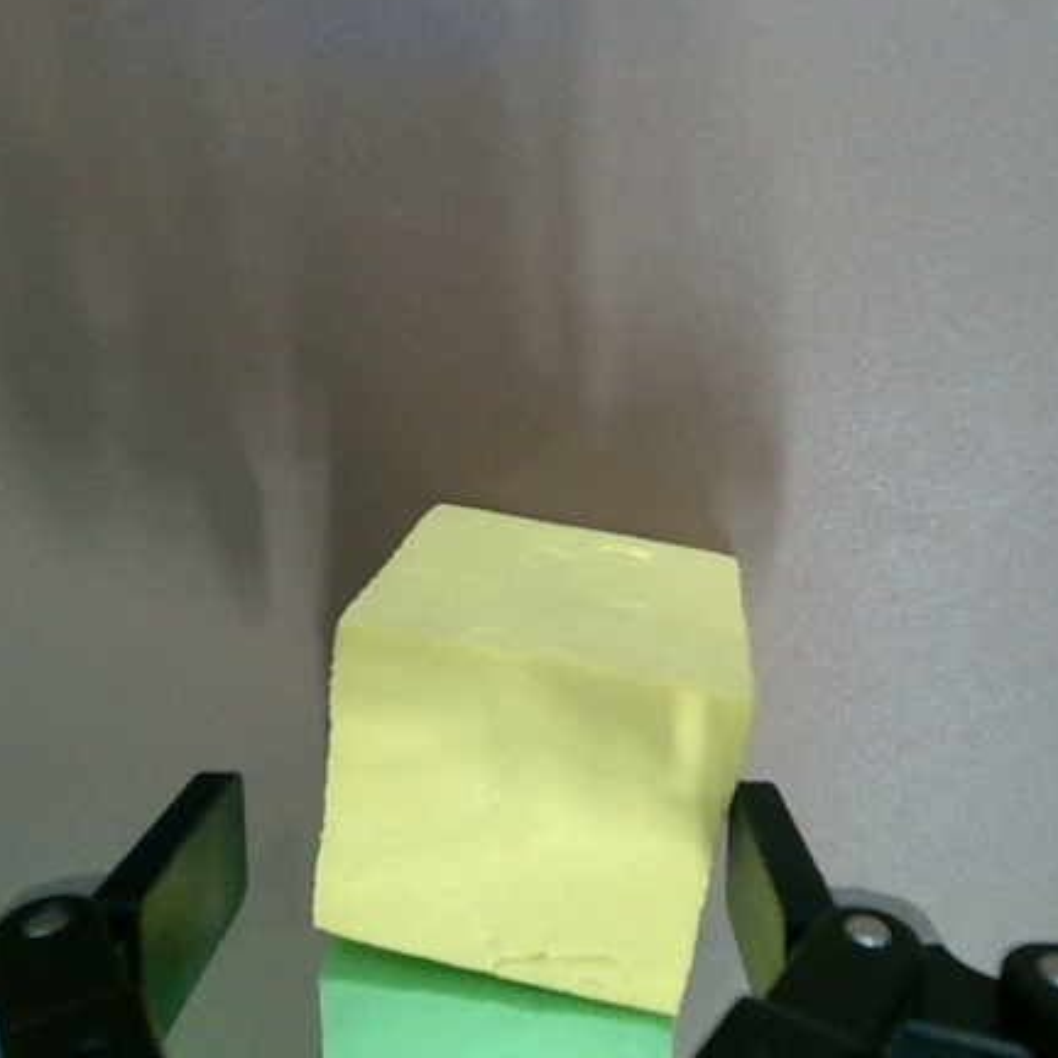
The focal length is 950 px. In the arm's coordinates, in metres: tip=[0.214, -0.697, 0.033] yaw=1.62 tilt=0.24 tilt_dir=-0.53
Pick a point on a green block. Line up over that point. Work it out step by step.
Green block: at (478, 1012)
Going straight down, the gripper lands at: (486, 839)
Error right in the image: about 0.002 m
Error up in the image: about -0.014 m
Image right, in the arm's axes = (cos(yaw), sin(yaw)) = (cos(1.62), sin(1.62)) = (-0.049, 0.999)
Image up, in the arm's axes = (-sin(yaw), cos(yaw)) = (-0.999, -0.049)
Move = error right * image right + error up * image up = 0.002 * (-0.049, 0.999) + (-0.014) * (-0.999, -0.049) = (0.014, 0.003) m
Goal = tip + move = (0.214, -0.697) + (0.014, 0.003) = (0.228, -0.694) m
Length of the move = sqrt(0.014^2 + 0.003^2) = 0.014 m
Lined up before the move (within 0.02 m)? 0.014 < 0.02, so yes
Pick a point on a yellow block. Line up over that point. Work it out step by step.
Yellow block: at (540, 777)
Going straight down, the gripper lands at: (486, 839)
Error right in the image: about 0.012 m
Error up in the image: about 0.025 m
Image right, in the arm's axes = (cos(yaw), sin(yaw)) = (cos(1.62), sin(1.62)) = (-0.049, 0.999)
Image up, in the arm's axes = (-sin(yaw), cos(yaw)) = (-0.999, -0.049)
Move = error right * image right + error up * image up = 0.012 * (-0.049, 0.999) + 0.025 * (-0.999, -0.049) = (-0.026, 0.011) m
Goal = tip + move = (0.214, -0.697) + (-0.026, 0.011) = (0.188, -0.686) m
Length of the move = sqrt((-0.026)^2 + 0.011^2) = 0.028 m
Lined up before the move (within 0.02 m)? 0.028 >= 0.02, so no
